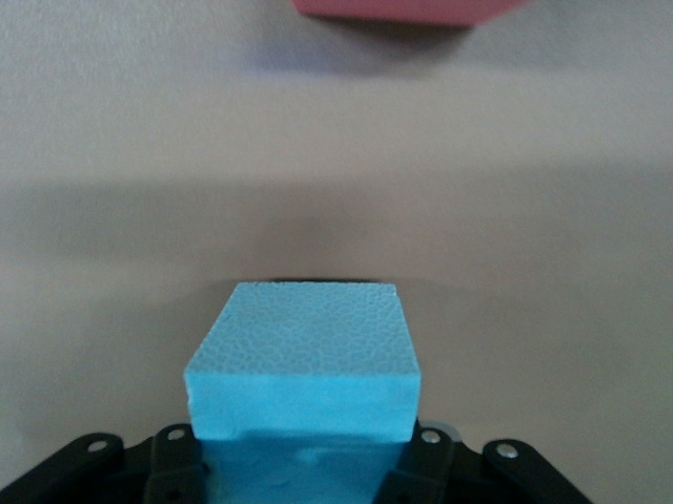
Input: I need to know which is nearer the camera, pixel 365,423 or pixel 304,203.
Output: pixel 365,423
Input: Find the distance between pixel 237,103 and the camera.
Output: 14.3 cm
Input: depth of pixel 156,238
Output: 16.2 cm
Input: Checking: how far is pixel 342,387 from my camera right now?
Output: 10.3 cm
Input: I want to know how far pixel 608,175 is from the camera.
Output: 15.2 cm
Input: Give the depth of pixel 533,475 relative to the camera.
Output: 9.7 cm
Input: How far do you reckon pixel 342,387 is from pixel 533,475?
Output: 5.0 cm
